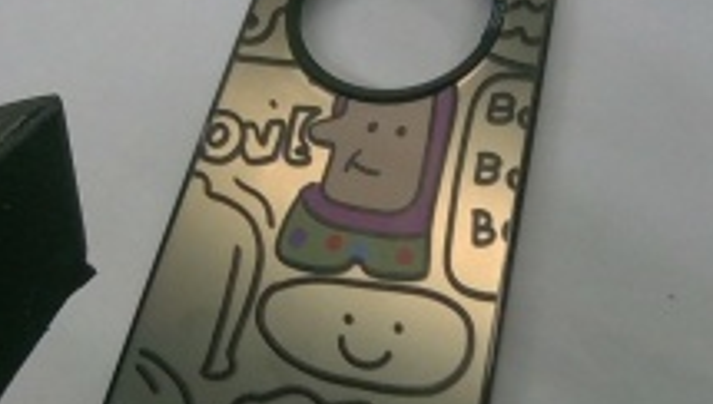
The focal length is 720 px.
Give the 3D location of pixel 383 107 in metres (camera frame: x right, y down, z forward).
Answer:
(0.006, -0.022, 0.169)

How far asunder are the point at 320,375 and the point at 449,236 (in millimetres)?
39

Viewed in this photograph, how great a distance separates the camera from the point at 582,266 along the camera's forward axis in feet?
0.514

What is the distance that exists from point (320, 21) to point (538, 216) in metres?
0.080

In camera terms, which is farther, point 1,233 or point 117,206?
point 117,206

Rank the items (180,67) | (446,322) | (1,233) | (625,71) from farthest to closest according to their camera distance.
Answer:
1. (180,67)
2. (625,71)
3. (446,322)
4. (1,233)

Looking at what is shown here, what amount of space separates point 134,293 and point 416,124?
0.078m

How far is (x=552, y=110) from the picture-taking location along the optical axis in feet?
0.562

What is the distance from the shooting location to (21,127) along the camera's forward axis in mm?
69

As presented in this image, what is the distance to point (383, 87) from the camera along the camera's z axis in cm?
18.3

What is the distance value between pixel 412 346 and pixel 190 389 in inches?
1.84

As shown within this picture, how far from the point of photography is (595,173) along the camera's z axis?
0.164 metres

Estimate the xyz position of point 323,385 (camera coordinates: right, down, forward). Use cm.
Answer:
(-0.6, 3.7, 14.9)

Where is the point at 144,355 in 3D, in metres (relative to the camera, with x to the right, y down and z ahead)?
(-0.045, 0.032, 0.158)

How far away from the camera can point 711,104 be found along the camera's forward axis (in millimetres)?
163

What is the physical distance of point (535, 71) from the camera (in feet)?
0.541

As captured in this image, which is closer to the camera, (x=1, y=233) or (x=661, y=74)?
(x=1, y=233)

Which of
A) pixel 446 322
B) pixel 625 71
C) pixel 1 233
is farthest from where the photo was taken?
pixel 625 71

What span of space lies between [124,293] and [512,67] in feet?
0.349

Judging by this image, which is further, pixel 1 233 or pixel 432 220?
pixel 432 220

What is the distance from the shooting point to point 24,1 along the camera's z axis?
0.719 ft

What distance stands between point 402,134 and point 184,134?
61 mm

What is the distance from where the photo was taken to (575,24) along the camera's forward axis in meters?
0.179
